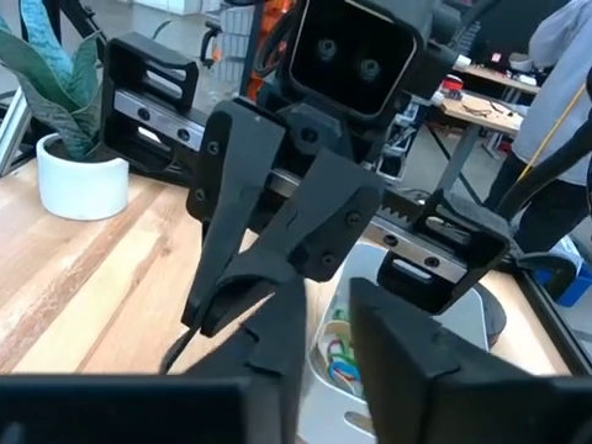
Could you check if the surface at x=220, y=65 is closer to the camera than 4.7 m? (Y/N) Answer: Y
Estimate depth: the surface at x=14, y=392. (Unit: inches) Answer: About 1.3 in.
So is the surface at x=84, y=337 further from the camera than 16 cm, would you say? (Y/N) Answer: Y
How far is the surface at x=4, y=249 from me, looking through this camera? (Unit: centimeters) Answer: Around 39.2 cm.
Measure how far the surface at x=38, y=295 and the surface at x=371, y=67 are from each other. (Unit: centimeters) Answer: Looks like 35.5 cm.
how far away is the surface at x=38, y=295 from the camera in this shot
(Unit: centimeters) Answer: Approximately 35.6 cm.
